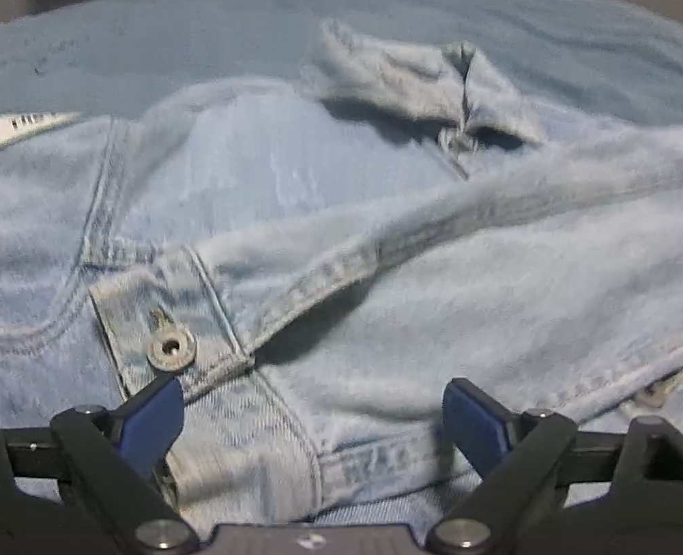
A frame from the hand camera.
how far away is the light-blue denim jacket located at (368, 245) from the camera in this shot
No need to be exact. The camera is 18 cm from the light-blue denim jacket located at (368, 245).
whether point (303, 113) is farther from the viewer than point (444, 67)
Write 1 for yes and 0 for no. 0
Camera-to-point (364, 196) range? No need to be exact. Looks like 27 cm.
What's the distance from my viewpoint to point (523, 45)? No need to be exact. The depth is 57 cm.
